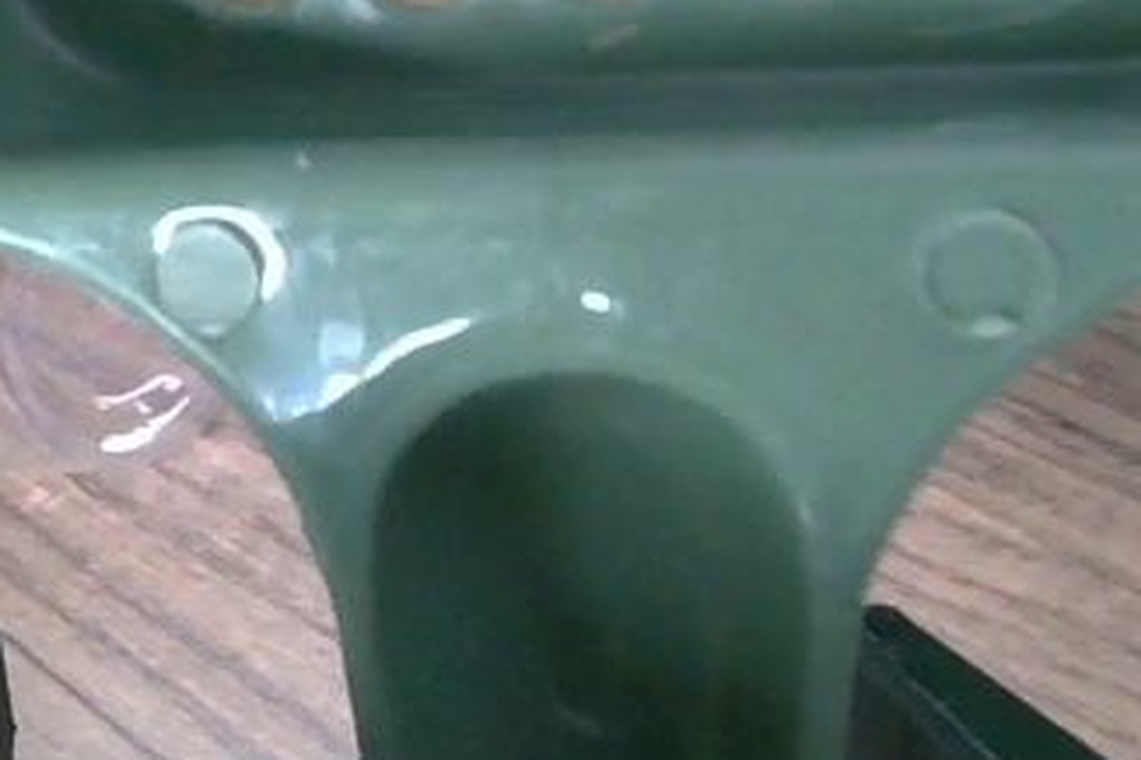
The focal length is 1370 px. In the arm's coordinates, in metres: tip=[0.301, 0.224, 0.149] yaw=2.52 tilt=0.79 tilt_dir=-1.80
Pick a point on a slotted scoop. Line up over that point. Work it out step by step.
Slotted scoop: pixel (600, 306)
Going straight down, the gripper lands at: (708, 631)
Offset right in the picture: about 0.022 m (as if seen from straight overhead; perspective puts the point's pixel left of the landing spot)
Offset up in the picture: about 0.021 m
Picture right, in the arm's axes = (cos(yaw), sin(yaw)) = (cos(2.52), sin(2.52)) = (-0.813, 0.582)
Picture up, in the arm's axes = (-sin(yaw), cos(yaw)) = (-0.582, -0.813)
Move = offset right * picture right + offset up * picture up = 0.022 * (-0.813, 0.582) + 0.021 * (-0.582, -0.813) = (-0.030, -0.004) m
New position = tip + move = (0.301, 0.224) + (-0.030, -0.004) = (0.271, 0.220) m
Length of the move = sqrt((-0.030)^2 + (-0.004)^2) = 0.030 m
Lined up to begin with (within 0.02 m)? 0.030 >= 0.02, so no
